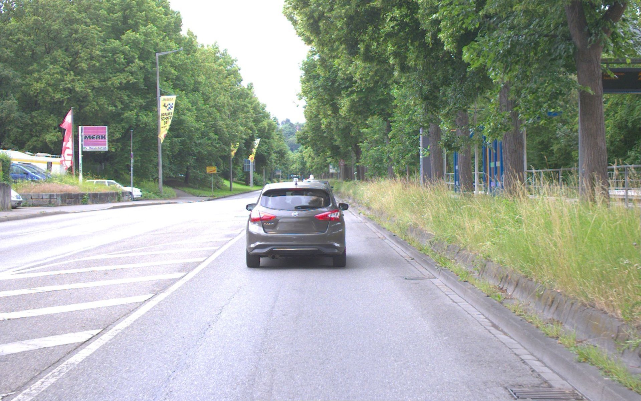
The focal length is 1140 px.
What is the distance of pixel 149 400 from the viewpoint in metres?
8.00

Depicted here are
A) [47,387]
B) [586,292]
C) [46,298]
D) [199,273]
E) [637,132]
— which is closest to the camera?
[47,387]

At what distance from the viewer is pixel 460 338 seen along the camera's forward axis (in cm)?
1120

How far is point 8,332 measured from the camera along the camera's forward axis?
11.4 metres

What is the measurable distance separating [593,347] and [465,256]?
32.0 ft

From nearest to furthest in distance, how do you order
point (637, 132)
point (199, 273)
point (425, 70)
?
1. point (199, 273)
2. point (425, 70)
3. point (637, 132)

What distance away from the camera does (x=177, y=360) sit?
32.2ft

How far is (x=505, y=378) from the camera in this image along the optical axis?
355 inches

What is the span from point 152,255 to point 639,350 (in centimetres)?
1609

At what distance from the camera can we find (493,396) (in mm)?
8190

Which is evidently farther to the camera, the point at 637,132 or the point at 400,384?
the point at 637,132

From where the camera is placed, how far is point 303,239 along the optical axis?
19073mm

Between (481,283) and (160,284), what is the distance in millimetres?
4780

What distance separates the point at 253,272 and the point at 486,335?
332 inches

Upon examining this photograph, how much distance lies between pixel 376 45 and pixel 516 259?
15.3 m

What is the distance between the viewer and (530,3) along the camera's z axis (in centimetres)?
1805

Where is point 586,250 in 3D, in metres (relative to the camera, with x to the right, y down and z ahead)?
(2.52, 0.50, 10.75)

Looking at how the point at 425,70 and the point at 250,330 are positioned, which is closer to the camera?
the point at 250,330

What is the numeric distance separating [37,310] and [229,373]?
4.86 m

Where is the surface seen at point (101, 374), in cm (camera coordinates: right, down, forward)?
(-170, 139, 899)

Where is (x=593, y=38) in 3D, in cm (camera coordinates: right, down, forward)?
(444, -253, 1847)

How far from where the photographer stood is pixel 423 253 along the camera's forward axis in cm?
2245

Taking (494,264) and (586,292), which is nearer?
(586,292)
